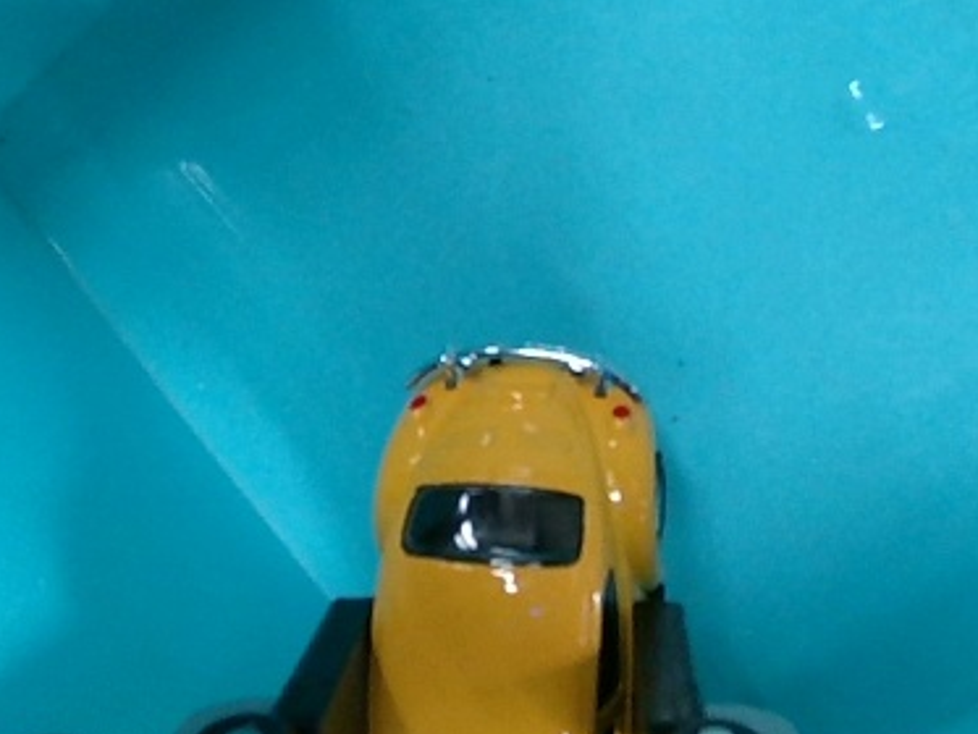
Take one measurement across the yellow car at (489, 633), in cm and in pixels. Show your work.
Real size ≈ 3.6 cm
Edges: (374, 630), (631, 638)
Size in pixels = √((631 - 374)² + (638 - 630)²) = 257 px
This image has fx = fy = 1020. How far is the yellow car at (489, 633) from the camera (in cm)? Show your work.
Distance = focal length × real size / size in pixels = 1020 × 3.6 / 257 = 14.3 cm
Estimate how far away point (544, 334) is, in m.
0.200
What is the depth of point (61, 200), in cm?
21.2
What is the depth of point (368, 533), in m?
0.214
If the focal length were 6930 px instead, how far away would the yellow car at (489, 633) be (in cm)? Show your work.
Distance = focal length × real size / size in pixels = 6930 × 3.6 / 257 = 97.1 cm
